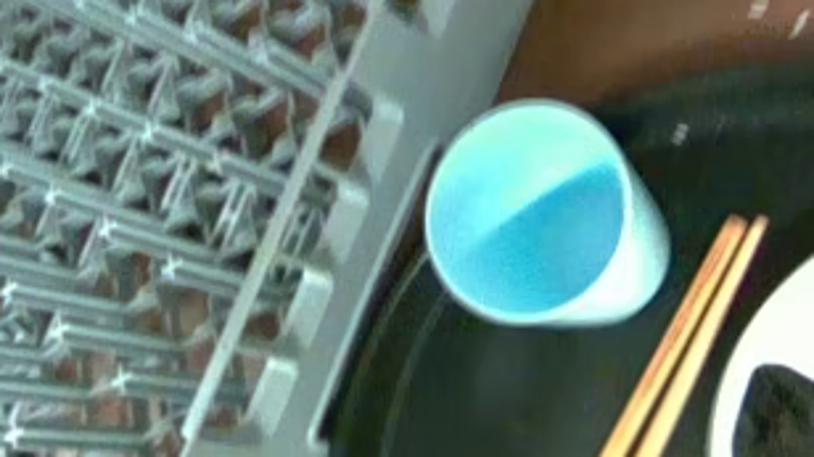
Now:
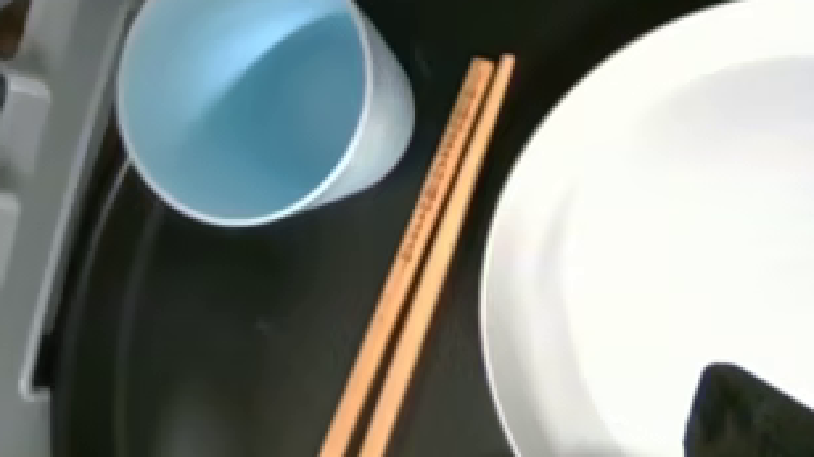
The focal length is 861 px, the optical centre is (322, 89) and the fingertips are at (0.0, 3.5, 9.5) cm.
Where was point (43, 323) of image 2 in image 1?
[333, 385]
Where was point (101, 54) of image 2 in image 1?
[410, 176]
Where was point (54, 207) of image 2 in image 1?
[357, 291]
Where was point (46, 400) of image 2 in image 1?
[324, 452]
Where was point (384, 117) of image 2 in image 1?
[640, 255]
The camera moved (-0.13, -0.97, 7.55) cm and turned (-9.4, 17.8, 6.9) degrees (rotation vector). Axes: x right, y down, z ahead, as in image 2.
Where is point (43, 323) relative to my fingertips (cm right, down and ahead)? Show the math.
Same point in image 1: (333, 385)
Lens distortion: small
Without the rotation = (333, 385) rotated by (9.4, -17.8, -6.9) degrees = (91, 255)
Parallax in y = 255 - 323 = -68 px
Pixels from centre = 255 - 89 = 166 px
Depth = (focal length * move down - pixels from centre * move ahead) / parallax = (861 * (-0.97) - 166 * 7.55) / (-68) = (-835.17 - 1253.3) / (-68) = -2088.47 / (-68) = 30.7 cm
Right of the camera = (x - centre x) * depth / focal length = (43 - 322) * 30.7 / 861 = -9.9 cm
Down from the camera = (y - centre y) * depth / focal length = (323 - 89) * 30.7 / 861 = 8.3 cm
Offset = (right, down, depth) - fingertips = (-9.9, 8.3, 30.7) - (0.0, 3.5, 9.5) = (-9.9, 4.8, 21.2) cm
Is that point where the fingertips would close? no
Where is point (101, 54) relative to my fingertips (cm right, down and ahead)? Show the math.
Same point in image 1: (410, 176)
Lens distortion: small
Without the rotation = (410, 176) rotated by (9.4, -17.8, -6.9) degrees = (141, 39)
Parallax in x = 141 - 101 = 40 px
Pixels from centre = 141 - 322 = -181 px
Depth = (focal length * move right - pixels from centre * move ahead) / parallax = (861 * (-0.13) - (-181) * 7.55) / 40 = (-111.93 - (-1366.55)) / 40 = 1254.62 / 40 = 31.4 cm
Right of the camera = (x - centre x) * depth / focal length = (101 - 322) * 31.4 / 861 = -8.1 cm
Down from the camera = (y - centre y) * depth / focal length = (54 - 89) * 31.4 / 861 = -1.3 cm
Offset = (right, down, depth) - fingertips = (-8.1, -1.3, 31.4) - (0.0, 3.5, 9.5) = (-8.1, -4.8, 21.9) cm
Is that point where the fingertips would close? no
